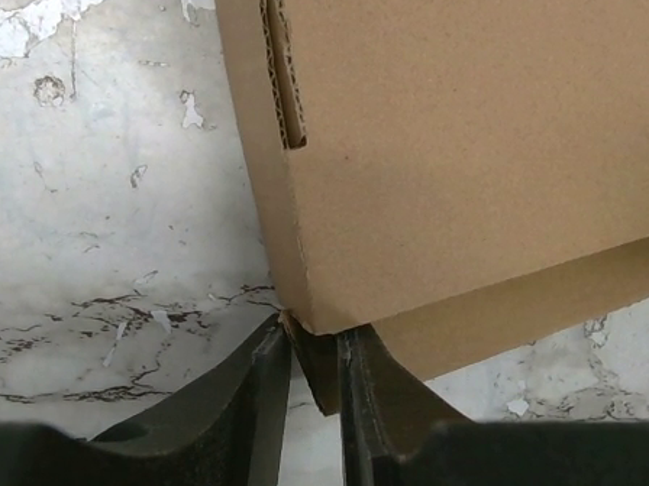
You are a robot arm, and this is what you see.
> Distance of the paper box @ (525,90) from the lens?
Approximately 0.13 m
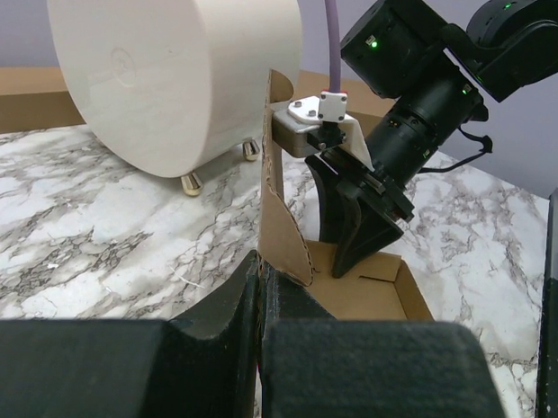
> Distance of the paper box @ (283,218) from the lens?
Approximately 0.13 m
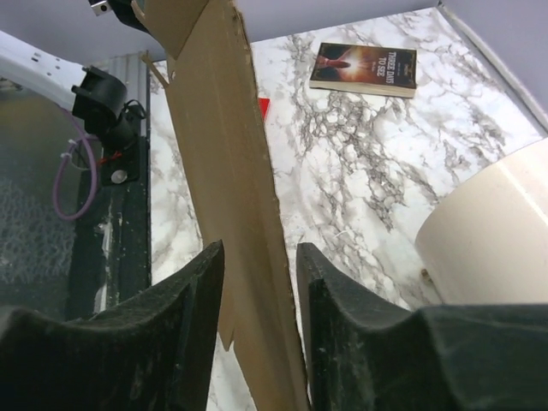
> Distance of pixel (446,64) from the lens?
Approximately 0.71 m
